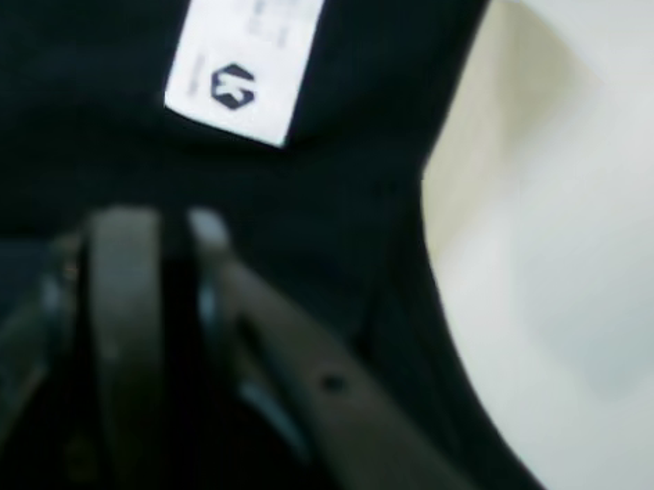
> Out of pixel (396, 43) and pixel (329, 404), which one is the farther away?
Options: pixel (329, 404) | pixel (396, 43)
pixel (396, 43)
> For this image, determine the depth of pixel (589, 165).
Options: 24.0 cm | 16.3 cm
24.0 cm
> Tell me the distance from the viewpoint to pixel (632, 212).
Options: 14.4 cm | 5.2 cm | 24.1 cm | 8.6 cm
24.1 cm
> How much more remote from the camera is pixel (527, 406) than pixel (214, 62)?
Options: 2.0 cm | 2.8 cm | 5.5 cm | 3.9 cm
3.9 cm
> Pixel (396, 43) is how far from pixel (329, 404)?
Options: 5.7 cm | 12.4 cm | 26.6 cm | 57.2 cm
12.4 cm
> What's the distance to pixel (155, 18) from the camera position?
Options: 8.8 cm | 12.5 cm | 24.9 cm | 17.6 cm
17.6 cm
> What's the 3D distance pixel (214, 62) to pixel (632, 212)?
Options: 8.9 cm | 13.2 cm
13.2 cm
